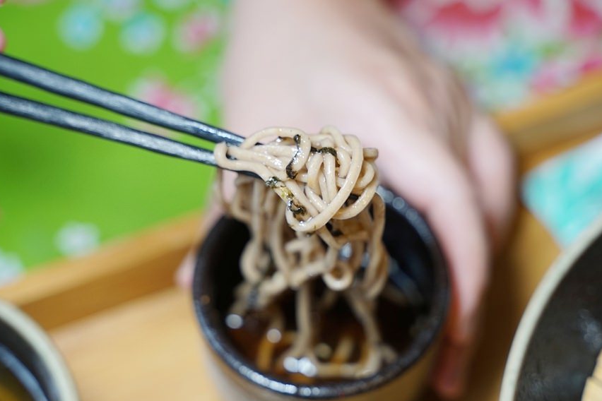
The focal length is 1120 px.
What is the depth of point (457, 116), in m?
0.446
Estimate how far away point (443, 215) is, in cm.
39.9
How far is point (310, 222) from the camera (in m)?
0.309
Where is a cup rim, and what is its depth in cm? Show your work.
Position in the image: (333, 386)
Edges: (207, 340), (450, 297)
Apparent size = sqrt((450 - 207)**2 + (340 - 297)**2) = 247 px
True size ~ 7.8 cm
Depth = focal length * true size / apparent size = 1120 * 7.8 / 247 = 35.4 cm
